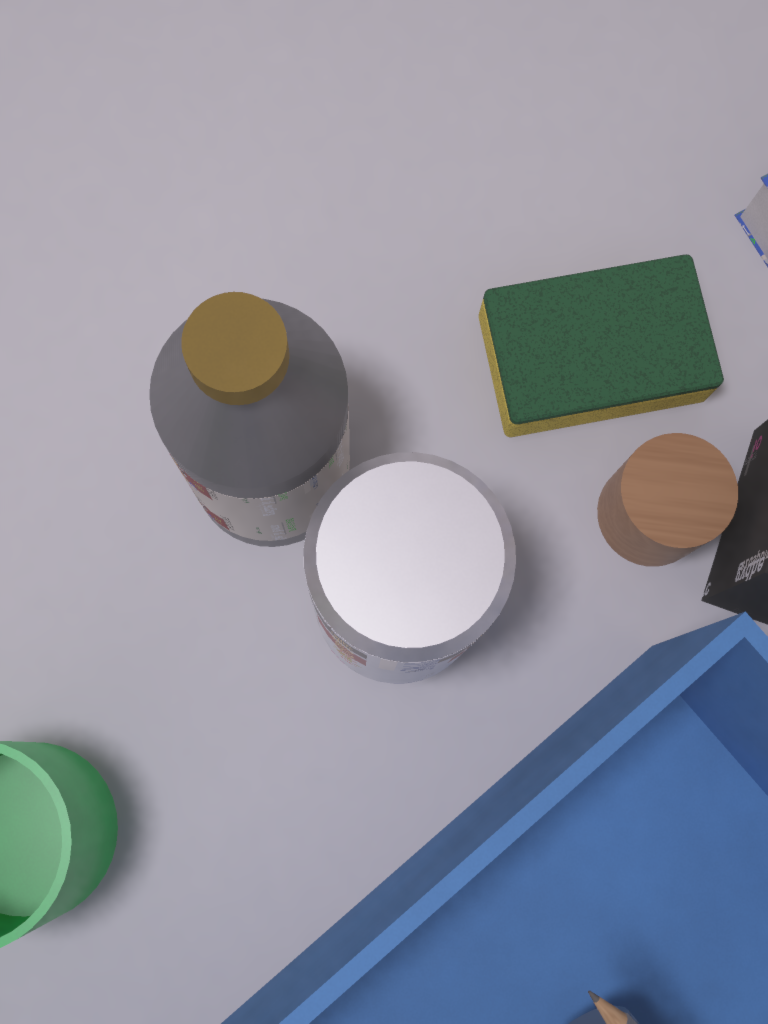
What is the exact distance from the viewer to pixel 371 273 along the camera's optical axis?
520 millimetres

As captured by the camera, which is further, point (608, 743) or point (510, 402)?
point (510, 402)

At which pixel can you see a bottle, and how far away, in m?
(253,414), 0.363 m

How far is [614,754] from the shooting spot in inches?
18.87

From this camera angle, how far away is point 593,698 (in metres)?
0.48

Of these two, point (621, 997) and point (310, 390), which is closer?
point (310, 390)

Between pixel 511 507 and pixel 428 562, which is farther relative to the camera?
pixel 511 507

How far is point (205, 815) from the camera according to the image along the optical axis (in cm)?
47.4

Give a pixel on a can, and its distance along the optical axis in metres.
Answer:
(407, 565), 0.372 metres

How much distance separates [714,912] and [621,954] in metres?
0.04

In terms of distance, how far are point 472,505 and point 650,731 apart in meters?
0.16

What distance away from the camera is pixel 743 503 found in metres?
0.48

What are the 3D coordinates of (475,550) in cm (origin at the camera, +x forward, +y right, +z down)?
(37.3, 2.8, 1.2)

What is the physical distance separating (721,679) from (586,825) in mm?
91

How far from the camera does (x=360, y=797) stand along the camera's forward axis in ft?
1.56

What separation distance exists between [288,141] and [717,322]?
0.20m

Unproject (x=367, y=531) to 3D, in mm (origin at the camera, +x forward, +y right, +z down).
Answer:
(374, -5, 6)

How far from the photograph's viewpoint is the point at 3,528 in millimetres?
494

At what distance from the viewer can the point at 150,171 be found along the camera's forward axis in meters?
0.53
